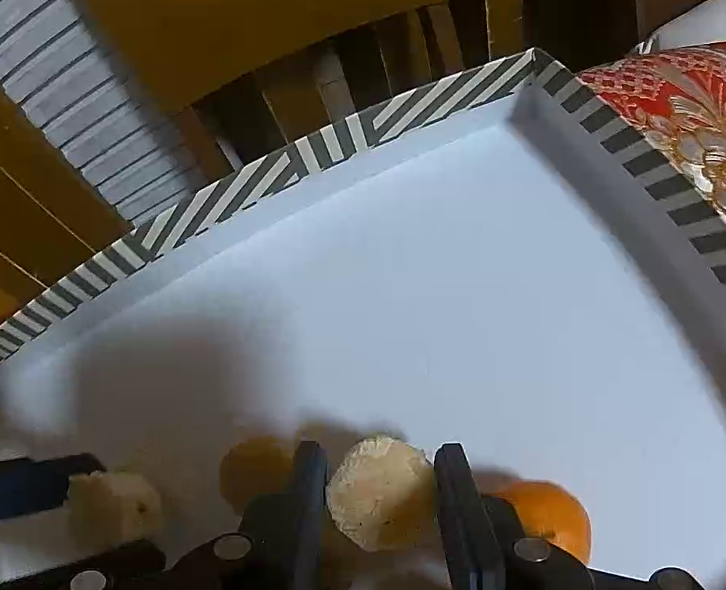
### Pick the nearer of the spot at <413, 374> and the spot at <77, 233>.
The spot at <413, 374>

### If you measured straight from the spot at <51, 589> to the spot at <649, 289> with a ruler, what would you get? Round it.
Around 20 centimeters

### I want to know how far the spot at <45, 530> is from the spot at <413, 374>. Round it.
Around 17 centimeters

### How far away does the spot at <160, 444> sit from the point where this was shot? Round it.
Around 16 centimeters

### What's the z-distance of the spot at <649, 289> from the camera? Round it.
Around 15 centimeters

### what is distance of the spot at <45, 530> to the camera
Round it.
Around 16 centimeters

